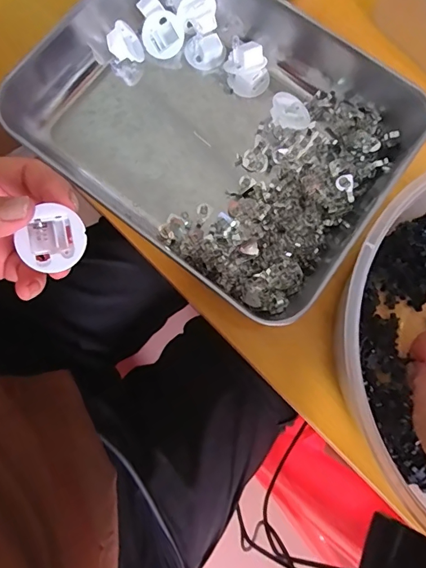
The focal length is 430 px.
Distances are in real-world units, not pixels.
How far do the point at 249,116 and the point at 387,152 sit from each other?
105 mm

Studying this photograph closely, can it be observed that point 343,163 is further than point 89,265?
No

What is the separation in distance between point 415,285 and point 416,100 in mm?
128

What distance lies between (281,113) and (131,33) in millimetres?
137

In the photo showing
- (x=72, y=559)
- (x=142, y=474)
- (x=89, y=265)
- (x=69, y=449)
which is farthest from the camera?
(x=89, y=265)

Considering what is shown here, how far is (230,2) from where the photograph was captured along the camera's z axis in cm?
32.3

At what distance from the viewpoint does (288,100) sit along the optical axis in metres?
0.320

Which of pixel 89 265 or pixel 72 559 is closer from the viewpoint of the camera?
pixel 72 559

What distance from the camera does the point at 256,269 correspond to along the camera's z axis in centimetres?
30.6

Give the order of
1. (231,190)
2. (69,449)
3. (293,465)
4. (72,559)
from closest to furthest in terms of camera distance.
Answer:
(72,559), (69,449), (231,190), (293,465)

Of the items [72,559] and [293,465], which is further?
[293,465]

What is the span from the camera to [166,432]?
1.321ft

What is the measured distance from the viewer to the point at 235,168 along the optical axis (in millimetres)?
325

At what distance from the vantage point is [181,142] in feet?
1.075

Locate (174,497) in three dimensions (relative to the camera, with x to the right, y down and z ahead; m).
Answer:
(-0.035, 0.179, 0.374)

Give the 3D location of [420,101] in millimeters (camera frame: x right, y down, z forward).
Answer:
(139, -126, 300)

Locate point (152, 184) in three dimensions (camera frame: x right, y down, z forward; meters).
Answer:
(-0.048, -0.077, 0.318)

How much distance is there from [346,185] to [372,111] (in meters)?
0.065

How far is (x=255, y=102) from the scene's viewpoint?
1.097 feet

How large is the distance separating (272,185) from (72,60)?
0.569ft

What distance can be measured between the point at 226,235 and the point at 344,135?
122mm

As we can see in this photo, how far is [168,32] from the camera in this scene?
1.056 feet

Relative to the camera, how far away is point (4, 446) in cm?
24.7
